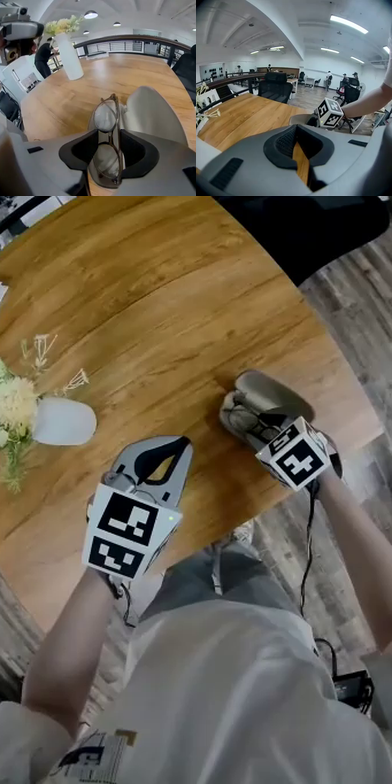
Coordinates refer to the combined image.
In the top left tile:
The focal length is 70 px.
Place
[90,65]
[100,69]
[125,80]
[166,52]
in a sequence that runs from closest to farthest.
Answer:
[125,80]
[100,69]
[90,65]
[166,52]

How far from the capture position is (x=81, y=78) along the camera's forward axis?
0.345 meters

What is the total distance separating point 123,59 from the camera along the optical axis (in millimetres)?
478

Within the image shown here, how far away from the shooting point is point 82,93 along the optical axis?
9.94 inches

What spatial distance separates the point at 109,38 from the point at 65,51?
79.6 cm

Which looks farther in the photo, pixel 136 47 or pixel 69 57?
pixel 136 47

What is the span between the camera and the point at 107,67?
0.397 metres

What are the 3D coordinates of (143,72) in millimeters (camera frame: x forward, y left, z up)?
(280, -235, 135)

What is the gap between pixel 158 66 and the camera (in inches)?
12.32

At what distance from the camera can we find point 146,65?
0.340m

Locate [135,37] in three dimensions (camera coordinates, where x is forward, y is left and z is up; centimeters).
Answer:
(52.5, -40.8, 72.2)

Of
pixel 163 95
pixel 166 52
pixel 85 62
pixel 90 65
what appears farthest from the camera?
pixel 166 52

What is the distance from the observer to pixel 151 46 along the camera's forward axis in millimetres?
3913

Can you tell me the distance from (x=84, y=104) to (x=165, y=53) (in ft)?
18.147

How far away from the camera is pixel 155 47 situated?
3.691m

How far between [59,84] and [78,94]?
0.622 feet

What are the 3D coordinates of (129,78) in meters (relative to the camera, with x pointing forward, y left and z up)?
(0.263, -0.139, 0.088)

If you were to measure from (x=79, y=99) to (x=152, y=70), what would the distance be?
0.413 m

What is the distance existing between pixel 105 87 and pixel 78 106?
0.389 ft

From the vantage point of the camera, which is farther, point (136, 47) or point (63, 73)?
point (136, 47)

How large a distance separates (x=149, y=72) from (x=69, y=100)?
406mm

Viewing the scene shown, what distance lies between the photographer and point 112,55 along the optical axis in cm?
62.7

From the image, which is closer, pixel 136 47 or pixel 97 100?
pixel 97 100
